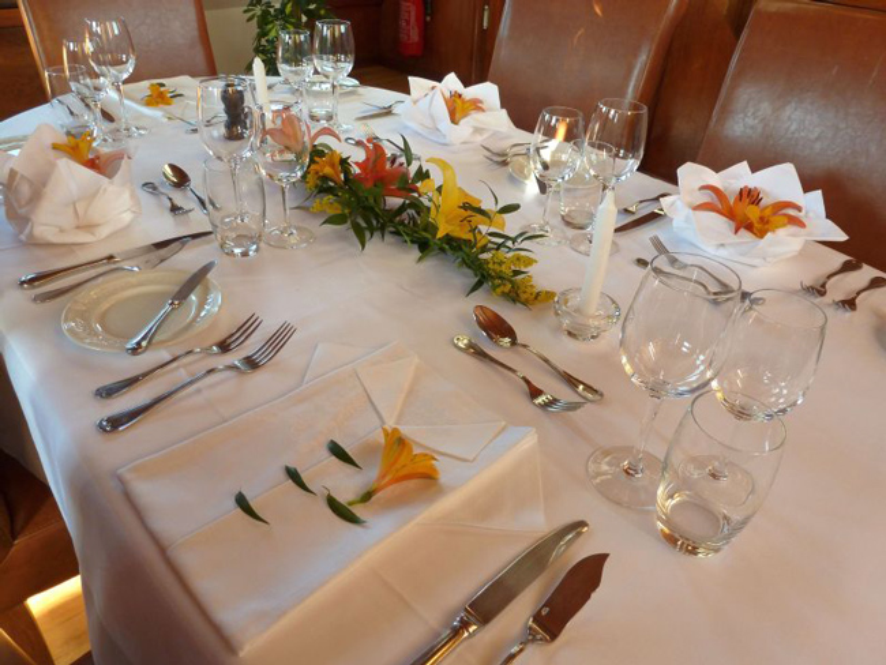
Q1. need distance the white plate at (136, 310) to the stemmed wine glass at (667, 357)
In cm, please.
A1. 47.2

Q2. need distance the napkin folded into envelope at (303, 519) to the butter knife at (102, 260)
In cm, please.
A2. 40.2

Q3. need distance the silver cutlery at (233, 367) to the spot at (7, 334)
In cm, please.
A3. 20.8

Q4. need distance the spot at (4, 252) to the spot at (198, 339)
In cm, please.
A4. 26.0

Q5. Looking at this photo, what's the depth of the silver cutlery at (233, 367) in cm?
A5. 73.2

